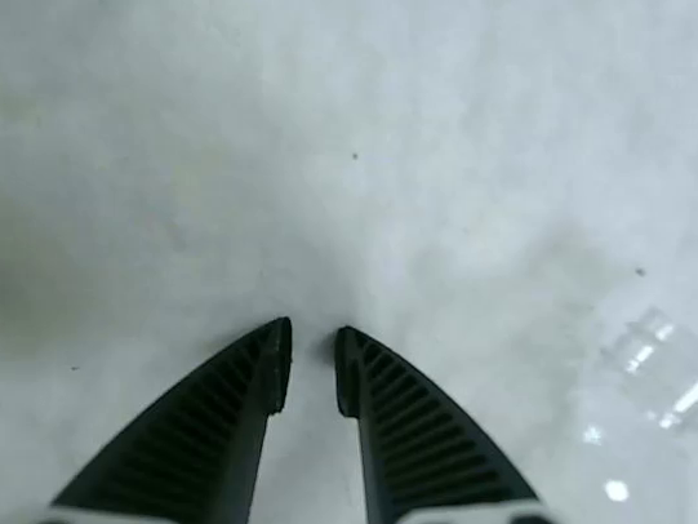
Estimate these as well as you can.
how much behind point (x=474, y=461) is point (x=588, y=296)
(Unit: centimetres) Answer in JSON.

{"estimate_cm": 4.1}

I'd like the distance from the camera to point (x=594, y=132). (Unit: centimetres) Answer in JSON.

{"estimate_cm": 12.0}

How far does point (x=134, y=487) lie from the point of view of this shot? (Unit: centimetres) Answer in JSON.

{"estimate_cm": 8.2}

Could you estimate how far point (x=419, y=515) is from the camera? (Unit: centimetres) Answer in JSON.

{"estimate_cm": 7.7}

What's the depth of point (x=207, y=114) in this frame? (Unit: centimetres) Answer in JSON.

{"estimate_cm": 11.4}

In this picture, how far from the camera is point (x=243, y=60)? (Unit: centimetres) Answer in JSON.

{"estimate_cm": 11.1}

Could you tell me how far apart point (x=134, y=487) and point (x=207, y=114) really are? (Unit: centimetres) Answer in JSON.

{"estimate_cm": 6.9}

